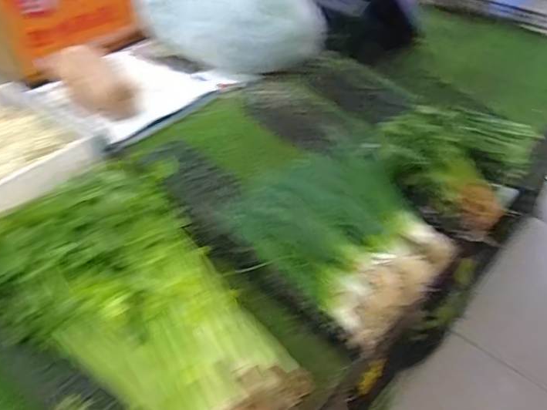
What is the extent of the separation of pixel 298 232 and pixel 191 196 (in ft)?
0.836

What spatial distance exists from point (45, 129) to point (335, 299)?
0.870 meters

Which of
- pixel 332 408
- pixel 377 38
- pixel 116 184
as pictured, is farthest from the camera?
pixel 377 38

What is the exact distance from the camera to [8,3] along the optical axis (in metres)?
2.296

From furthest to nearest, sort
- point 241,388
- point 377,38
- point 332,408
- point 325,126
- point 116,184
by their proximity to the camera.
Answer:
point 377,38 → point 325,126 → point 116,184 → point 332,408 → point 241,388

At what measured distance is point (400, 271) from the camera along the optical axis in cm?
92.9

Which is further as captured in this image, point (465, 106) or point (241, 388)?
point (465, 106)

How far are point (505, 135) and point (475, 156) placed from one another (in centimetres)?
9.8

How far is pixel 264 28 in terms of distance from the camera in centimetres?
135.0

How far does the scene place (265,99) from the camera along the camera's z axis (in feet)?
4.473

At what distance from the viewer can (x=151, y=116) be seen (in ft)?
4.072

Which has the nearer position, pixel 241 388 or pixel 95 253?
pixel 241 388

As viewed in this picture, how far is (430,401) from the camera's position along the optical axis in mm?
1630

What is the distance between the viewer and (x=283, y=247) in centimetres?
97.2

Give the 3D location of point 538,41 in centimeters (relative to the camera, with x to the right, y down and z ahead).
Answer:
(92.5, -57.3, 167.0)

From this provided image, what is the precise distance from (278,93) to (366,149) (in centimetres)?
38.2

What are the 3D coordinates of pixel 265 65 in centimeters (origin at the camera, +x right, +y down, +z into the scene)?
(-2.5, -41.6, 141.8)

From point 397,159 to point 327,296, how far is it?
36.6 cm

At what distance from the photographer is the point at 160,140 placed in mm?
1215

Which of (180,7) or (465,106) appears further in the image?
(180,7)

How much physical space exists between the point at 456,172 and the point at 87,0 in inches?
85.06

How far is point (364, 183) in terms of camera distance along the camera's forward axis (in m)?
1.066

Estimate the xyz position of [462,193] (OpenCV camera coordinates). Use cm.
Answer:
(43.7, -2.8, 110.5)
